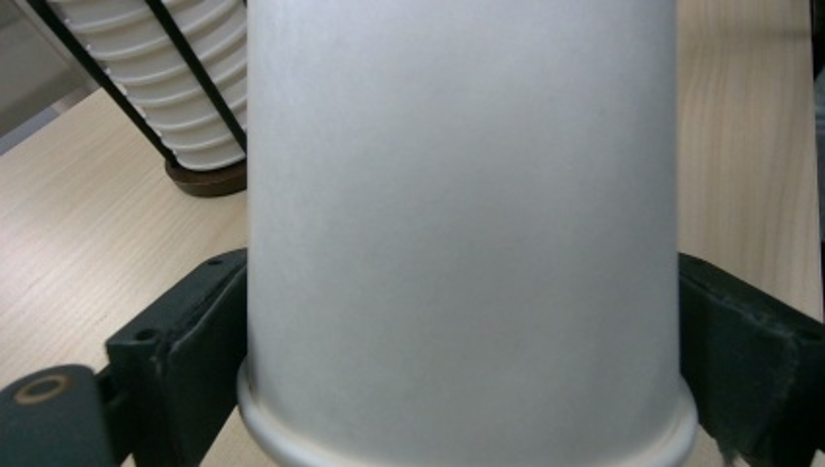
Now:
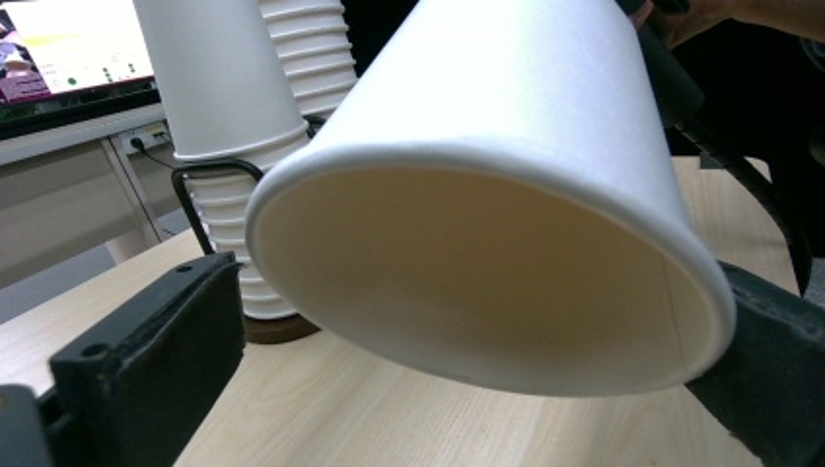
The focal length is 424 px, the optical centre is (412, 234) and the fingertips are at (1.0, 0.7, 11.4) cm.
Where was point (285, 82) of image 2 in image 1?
out of view
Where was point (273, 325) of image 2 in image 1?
[213, 177]
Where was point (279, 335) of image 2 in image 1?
[221, 187]
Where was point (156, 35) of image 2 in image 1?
out of view
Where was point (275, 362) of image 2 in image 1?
[223, 218]
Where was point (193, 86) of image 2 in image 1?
out of view
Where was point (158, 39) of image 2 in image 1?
out of view
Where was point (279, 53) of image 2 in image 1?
out of view
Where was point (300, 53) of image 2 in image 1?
out of view
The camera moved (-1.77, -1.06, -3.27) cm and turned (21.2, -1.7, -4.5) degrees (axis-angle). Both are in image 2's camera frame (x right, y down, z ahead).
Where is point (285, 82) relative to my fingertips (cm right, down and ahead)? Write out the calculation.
Match in image 1: out of view, so can't triangulate
Depth by eye ≈ 26.6 cm
Right of the camera = (x - centre x) * depth / focal length = (285 - 412) * 26.6 / 424 = -8.0 cm
Down from the camera = (y - centre y) * depth / focal length = (82 - 234) * 26.6 / 424 = -9.5 cm
Offset = (right, down, depth) - fingertips = (-8.0, -9.5, 26.6) - (1.0, 0.7, 11.4) = (-9.0, -10.2, 15.2) cm
Between the fingers? no
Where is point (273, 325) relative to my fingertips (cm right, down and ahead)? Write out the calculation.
Match in image 1: (213, 177)
Lens distortion: small
Corrected for the turn = (213, 177) rotated by (-21.2, 1.7, 4.5) degrees = (225, 320)
Parallax in x = 225 - 273 = -48 px
Pixels from centre = 225 - 412 = -187 px
Depth = (focal length * move right - pixels from centre * move ahead) / parallax = (424 * (-1.77) - (-187) * (-3.27)) / (-48) = (-750.48 - 611.49) / (-48) = -1361.97 / (-48) = 28.4 cm
Right of the camera ≈ -9.4 cm
Down from the camera ≈ 6.2 cm
Offset = (right, down, depth) - fingertips = (-9.4, 6.2, 28.4) - (1.0, 0.7, 11.4) = (-10.4, 5.5, 17.0) cm
Between the fingers? no
